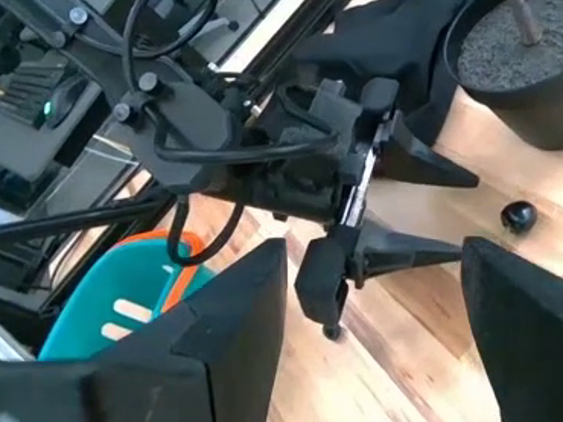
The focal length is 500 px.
Shifting the gripper to the camera's left: is that moving closer to the small dark round fruit @ 518,215?
no
Moving sideways at a steady speed, the small dark round fruit @ 518,215 would exit the picture slowest by heading which way, left or right?
left
